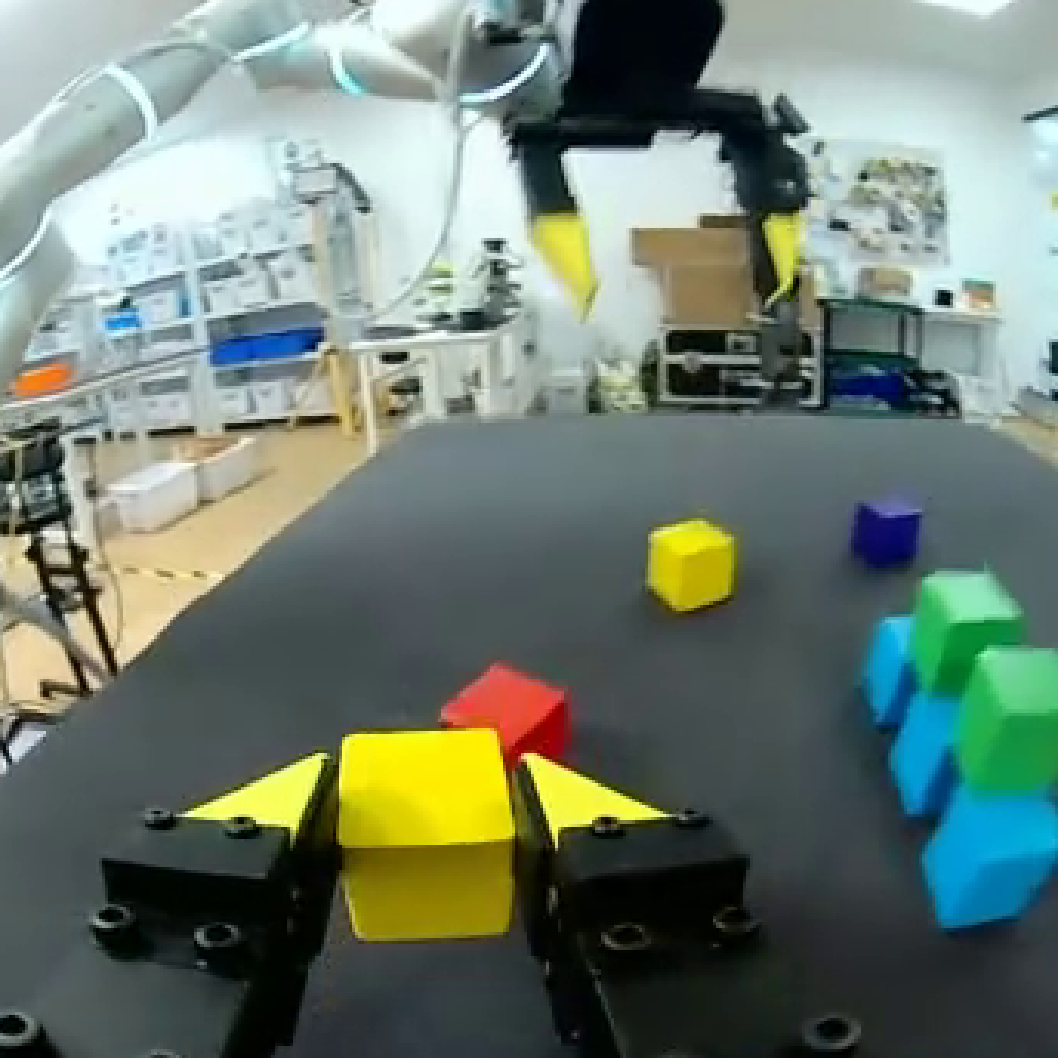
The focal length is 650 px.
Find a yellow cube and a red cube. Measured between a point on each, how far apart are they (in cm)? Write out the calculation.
Yellow cube: pixel (424, 797), depth ≈ 10.6 cm
Red cube: pixel (529, 710), depth ≈ 19.4 cm
Difference in the image plane ≈ 3.1 cm
Depth difference = 19.4 - 10.6 = 8.8 cm
Distance = √(difference in the image plane² + depth difference²) = √(3.1² + 8.8²) = 9.3 cm
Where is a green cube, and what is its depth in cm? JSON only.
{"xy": [967, 612], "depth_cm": 15.1}
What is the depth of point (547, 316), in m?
4.08
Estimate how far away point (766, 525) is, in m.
0.37
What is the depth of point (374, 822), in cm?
10.1
